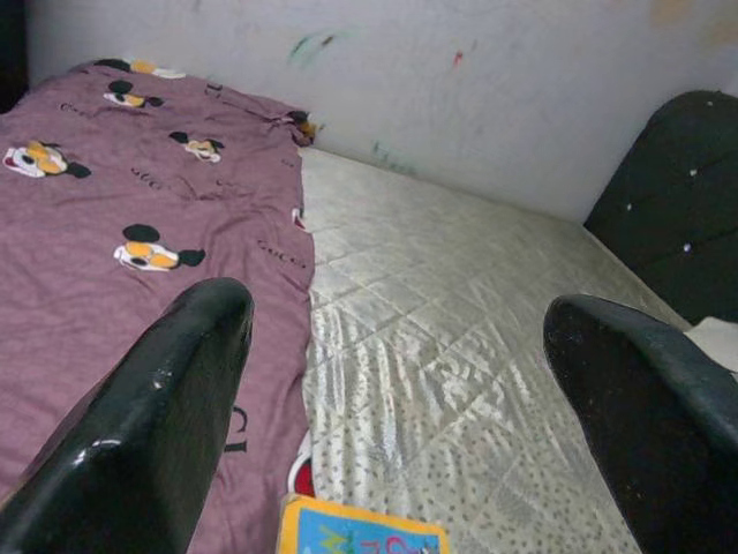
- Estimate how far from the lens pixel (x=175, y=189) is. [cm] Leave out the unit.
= 87.3
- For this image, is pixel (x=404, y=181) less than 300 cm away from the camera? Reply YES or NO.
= YES
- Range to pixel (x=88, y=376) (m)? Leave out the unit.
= 0.491
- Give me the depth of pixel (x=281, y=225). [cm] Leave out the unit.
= 90.2
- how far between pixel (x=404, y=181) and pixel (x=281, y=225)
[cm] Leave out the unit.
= 63.4
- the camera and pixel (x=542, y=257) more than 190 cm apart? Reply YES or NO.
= NO
